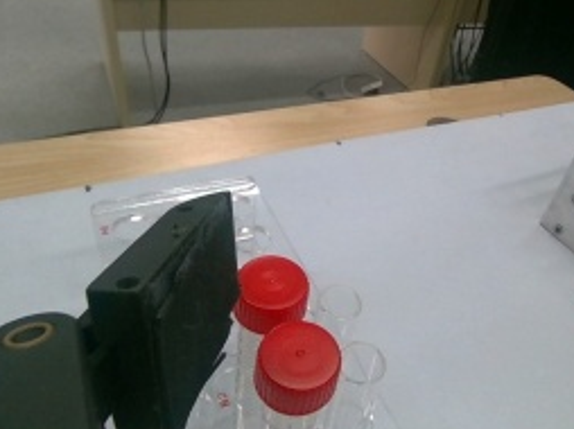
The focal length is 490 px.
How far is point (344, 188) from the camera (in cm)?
38.3
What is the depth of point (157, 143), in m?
0.425
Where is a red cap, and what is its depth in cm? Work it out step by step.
Pixel: (299, 355)
Edge pixels: (288, 414), (306, 321)
Apparent size = √((306 − 288)² + (414 − 321)²) = 95 px
Real size ≈ 2.2 cm
Depth = focal length × real size / apparent size = 490 × 2.2 / 95 = 11.3 cm
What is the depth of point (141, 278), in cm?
6.7
